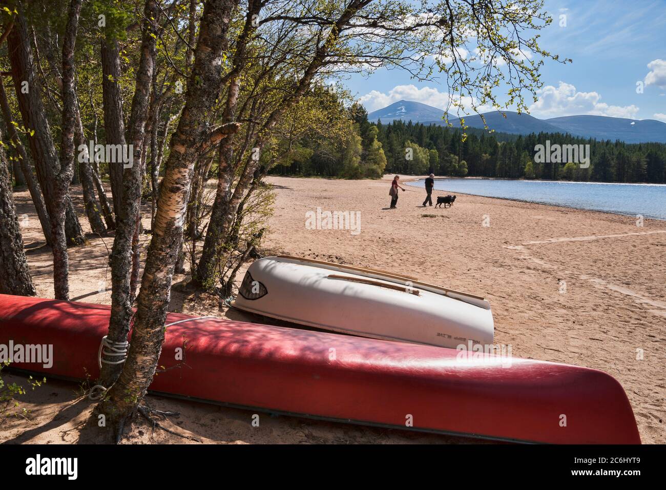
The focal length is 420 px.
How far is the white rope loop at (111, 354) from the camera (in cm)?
368.2
